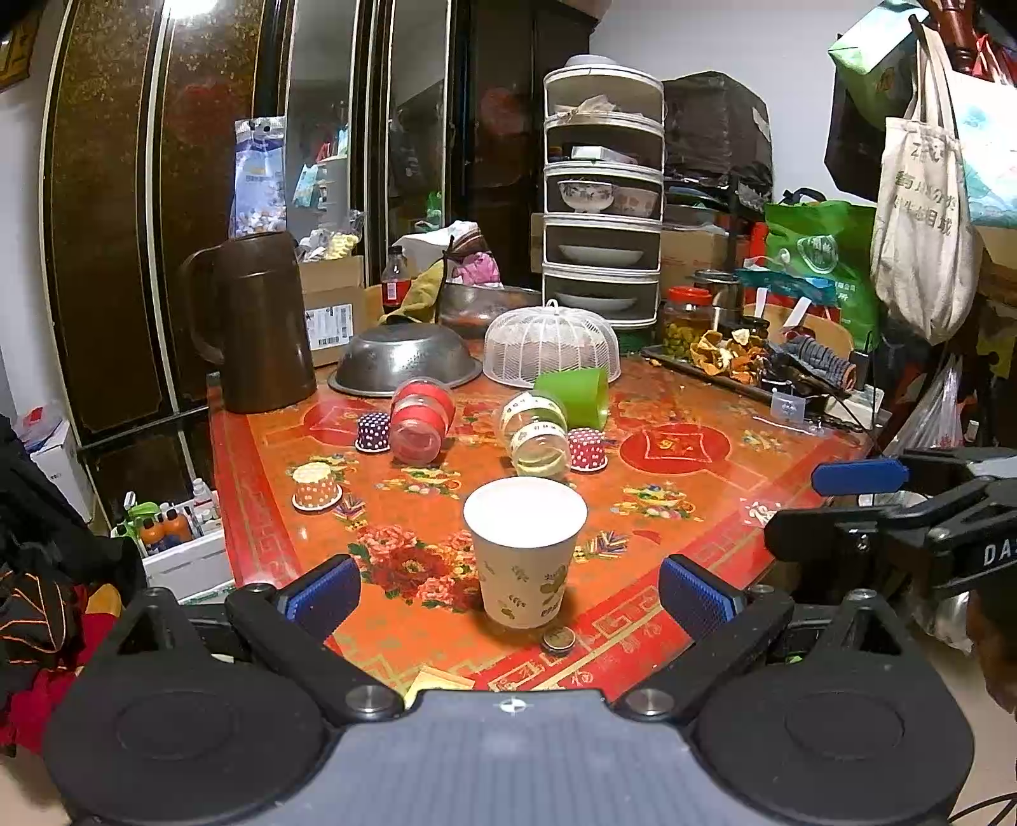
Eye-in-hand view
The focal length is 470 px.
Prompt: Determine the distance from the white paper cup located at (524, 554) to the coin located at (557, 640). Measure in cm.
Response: 7.4 cm

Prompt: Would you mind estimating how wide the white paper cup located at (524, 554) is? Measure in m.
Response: 0.057 m

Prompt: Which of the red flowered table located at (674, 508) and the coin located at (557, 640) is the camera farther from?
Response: The red flowered table

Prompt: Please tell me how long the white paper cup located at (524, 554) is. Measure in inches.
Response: 3.8 in

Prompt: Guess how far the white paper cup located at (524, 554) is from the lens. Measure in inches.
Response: 9.7 in

